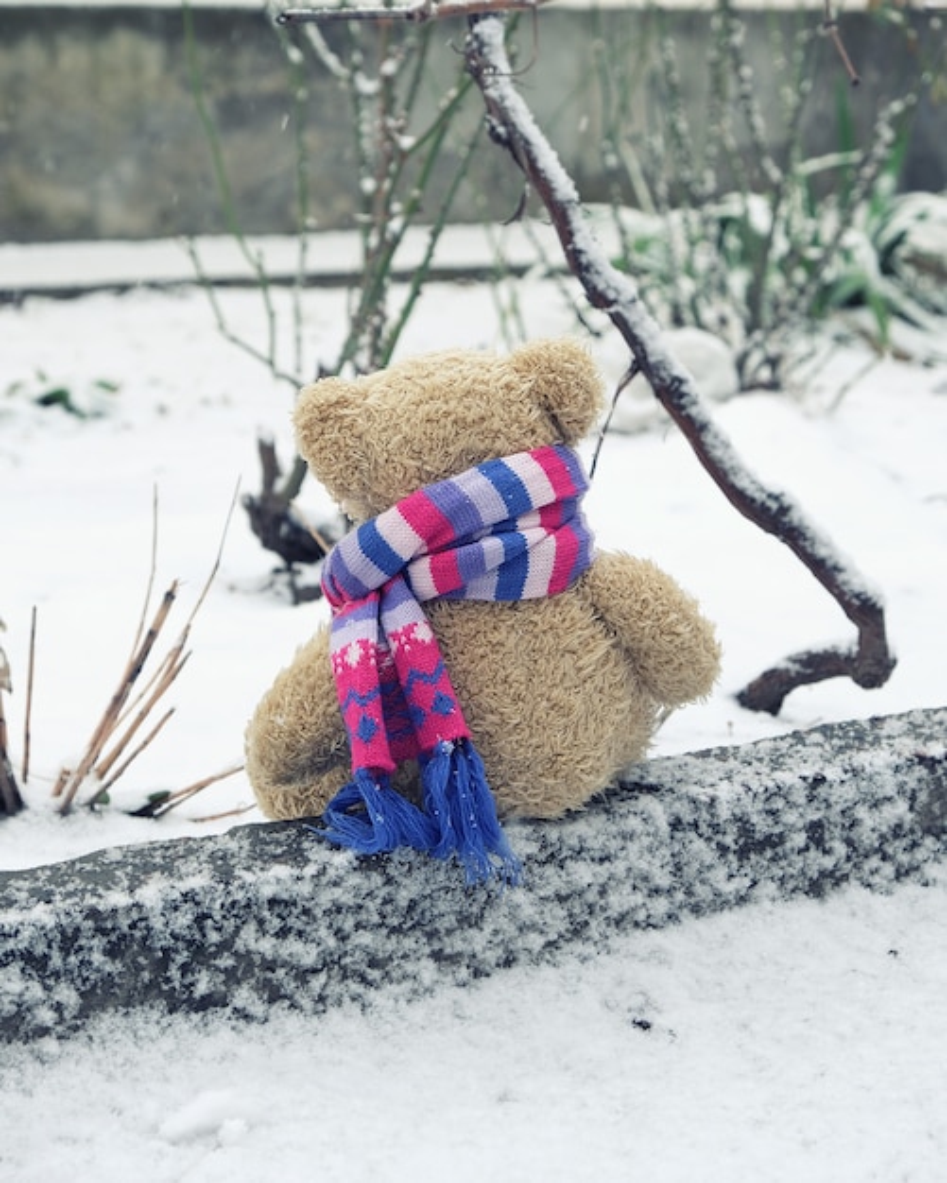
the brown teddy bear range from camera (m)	1.29
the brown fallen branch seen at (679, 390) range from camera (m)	1.46
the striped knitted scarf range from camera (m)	1.26
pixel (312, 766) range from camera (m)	1.32
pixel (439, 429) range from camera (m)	1.28
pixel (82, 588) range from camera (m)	1.89
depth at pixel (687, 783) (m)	1.38
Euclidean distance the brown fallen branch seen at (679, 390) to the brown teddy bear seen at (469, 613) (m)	0.28
